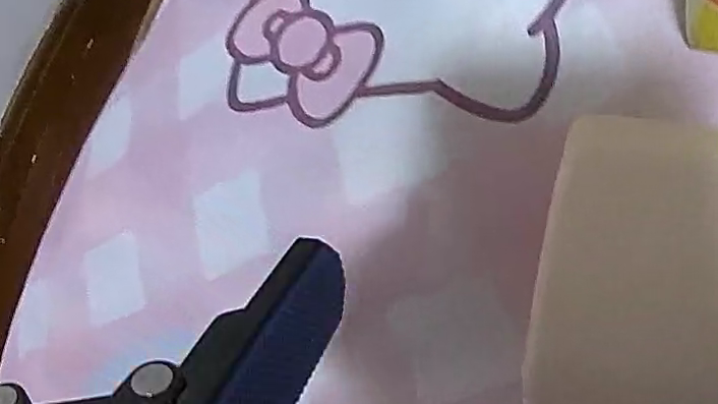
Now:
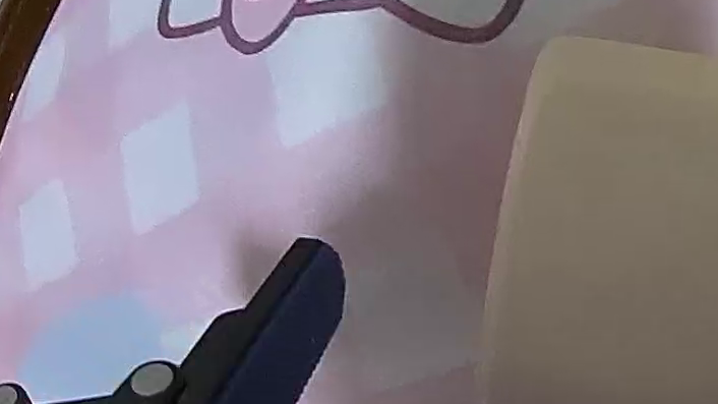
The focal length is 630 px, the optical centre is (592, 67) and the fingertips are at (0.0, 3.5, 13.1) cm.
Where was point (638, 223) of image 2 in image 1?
[649, 253]
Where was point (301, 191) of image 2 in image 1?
[364, 241]
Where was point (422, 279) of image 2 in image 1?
[471, 311]
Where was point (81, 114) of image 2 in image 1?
[151, 174]
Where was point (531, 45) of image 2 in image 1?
[562, 122]
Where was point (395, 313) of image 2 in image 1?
[451, 340]
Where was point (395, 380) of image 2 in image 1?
[450, 395]
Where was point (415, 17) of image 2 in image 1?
[462, 100]
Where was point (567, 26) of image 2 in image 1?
[591, 107]
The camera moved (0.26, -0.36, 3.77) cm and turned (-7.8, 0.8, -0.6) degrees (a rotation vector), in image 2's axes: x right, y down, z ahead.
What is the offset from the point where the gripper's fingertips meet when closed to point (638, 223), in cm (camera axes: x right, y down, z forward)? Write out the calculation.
Match in image 1: (649, 253)
Lens distortion: too large to triangulate
Depth by eye ≈ 10.4 cm
Right of the camera = (x − centre x) × depth / focal length = (638 − 592) × 10.4 / 630 = 0.8 cm
Down from the camera = (y − centre y) × depth / focal length = (223 − 67) × 10.4 / 630 = 2.6 cm
Offset = (right, down, depth) − fingertips = (0.8, 2.6, 10.4) − (0.0, 3.5, 13.1) = (0.8, -0.9, -2.7) cm
If I closed now, would that point be between the fingertips? maybe
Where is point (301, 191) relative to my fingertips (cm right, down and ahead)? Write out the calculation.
Match in image 1: (364, 241)
Lens distortion: too large to triangulate
Depth by eye ≈ 15.6 cm
Right of the camera ≈ -7.9 cm
Down from the camera ≈ 3.4 cm
Offset = (right, down, depth) − fingertips = (-7.9, 3.4, 15.6) − (0.0, 3.5, 13.1) = (-7.9, -0.1, 2.5) cm
If I closed now, would that point be between the fingertips? no
